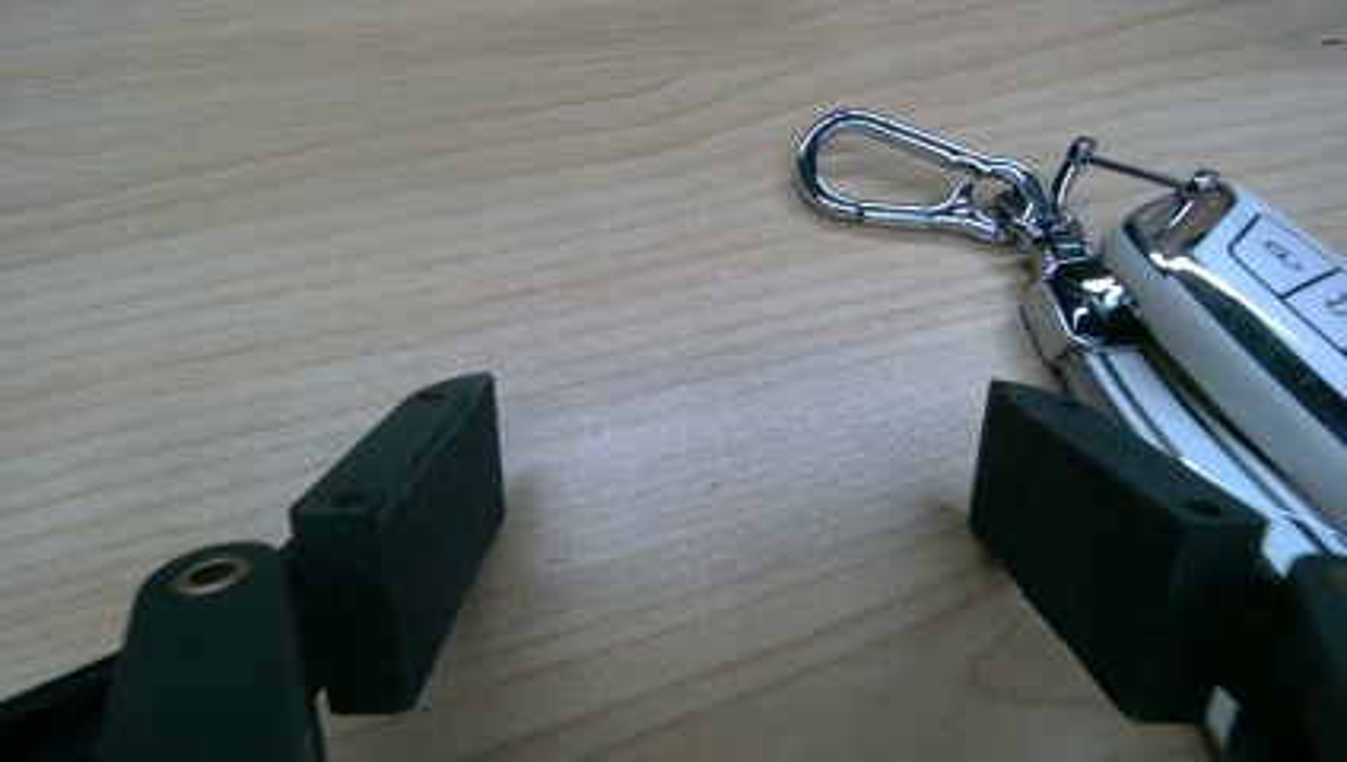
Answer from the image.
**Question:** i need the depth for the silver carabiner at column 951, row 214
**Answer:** 5.1 in.

